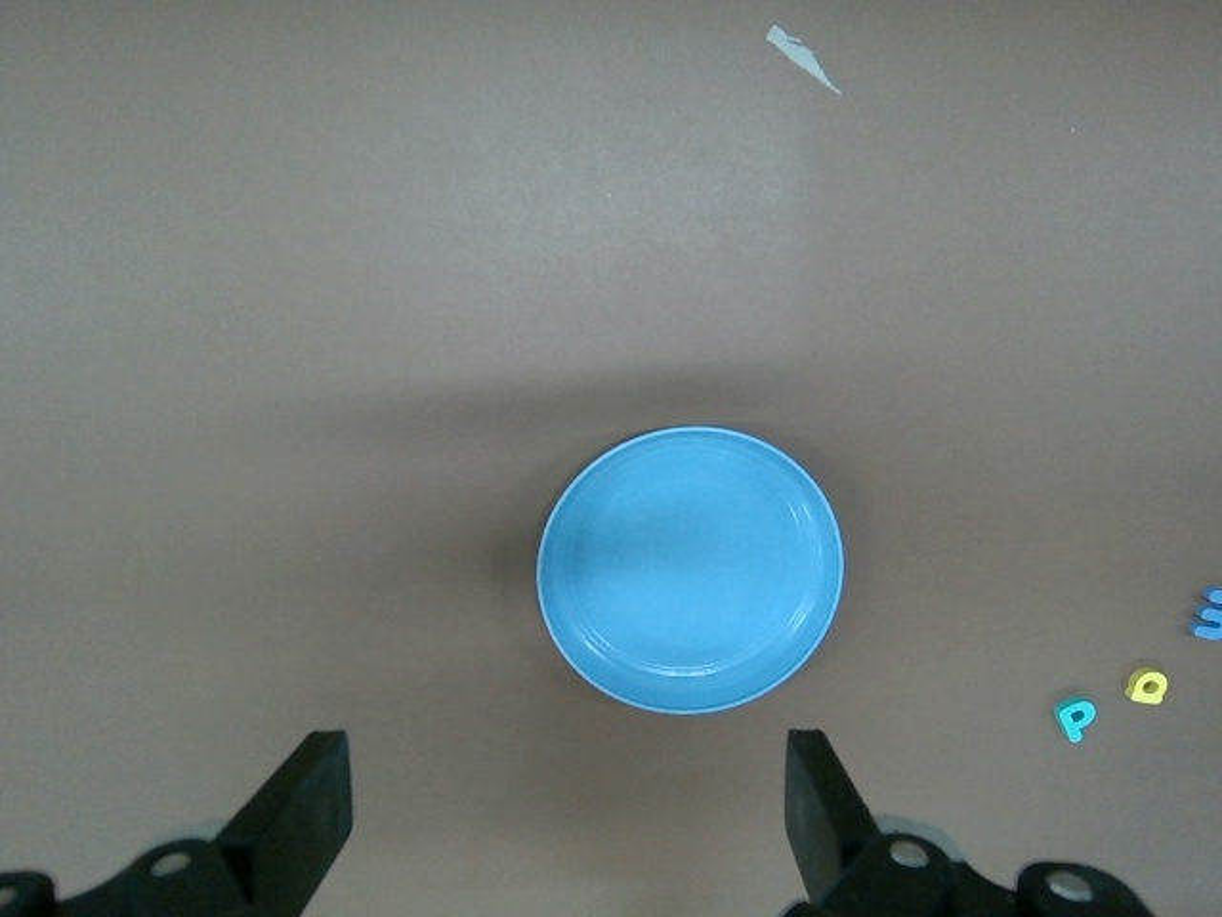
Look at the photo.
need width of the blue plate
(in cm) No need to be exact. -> roughly 20 centimetres
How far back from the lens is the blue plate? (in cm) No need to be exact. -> The depth is 49 centimetres.
